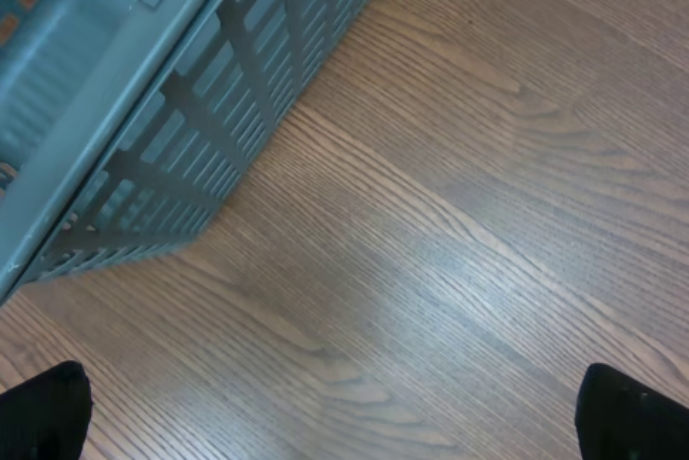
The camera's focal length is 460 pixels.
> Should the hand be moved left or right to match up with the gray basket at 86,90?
Going by the photo, left.
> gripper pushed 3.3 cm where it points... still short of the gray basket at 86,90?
yes
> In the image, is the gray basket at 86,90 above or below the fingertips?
In the image, the gray basket at 86,90 is above the fingertips.
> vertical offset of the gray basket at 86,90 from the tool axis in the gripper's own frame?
Move 4.8 cm up.
